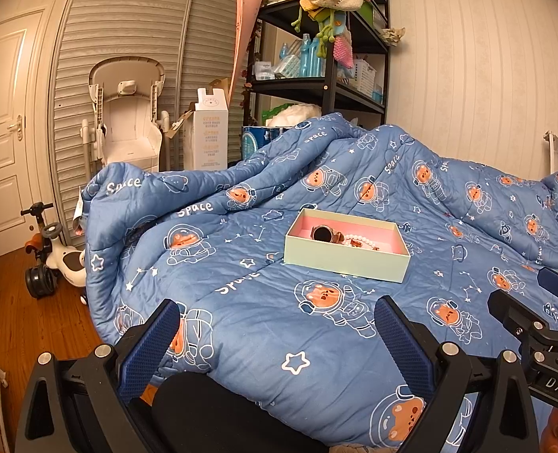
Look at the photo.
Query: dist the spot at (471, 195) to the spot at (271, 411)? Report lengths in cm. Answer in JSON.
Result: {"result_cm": 73.6}
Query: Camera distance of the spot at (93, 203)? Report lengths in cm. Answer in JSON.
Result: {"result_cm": 34.4}
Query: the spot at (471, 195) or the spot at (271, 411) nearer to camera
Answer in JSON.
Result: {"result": "spot at (271, 411)"}
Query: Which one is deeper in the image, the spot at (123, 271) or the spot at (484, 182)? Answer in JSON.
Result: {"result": "spot at (484, 182)"}
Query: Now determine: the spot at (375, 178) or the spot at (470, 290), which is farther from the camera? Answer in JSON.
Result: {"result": "spot at (375, 178)"}
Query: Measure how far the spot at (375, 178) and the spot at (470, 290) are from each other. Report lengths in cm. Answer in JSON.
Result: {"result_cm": 37.7}
